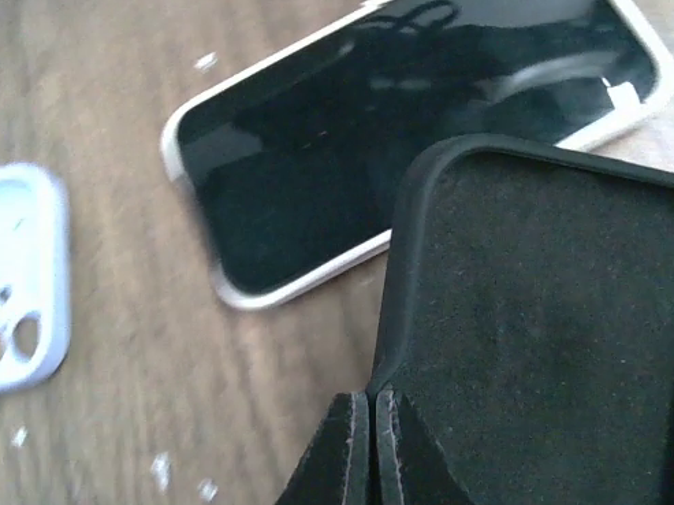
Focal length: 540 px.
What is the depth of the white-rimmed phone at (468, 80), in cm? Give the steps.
True size ~ 15.1 cm
Edges: (198, 215), (629, 0)
Apparent size = sqrt((629 - 198)**2 + (215 - 0)**2) = 482 px
Depth = focal length * true size / apparent size = 540 * 15.1 / 482 = 16.9 cm
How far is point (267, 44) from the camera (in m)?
0.195
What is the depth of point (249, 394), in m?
0.169
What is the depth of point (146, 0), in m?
0.208
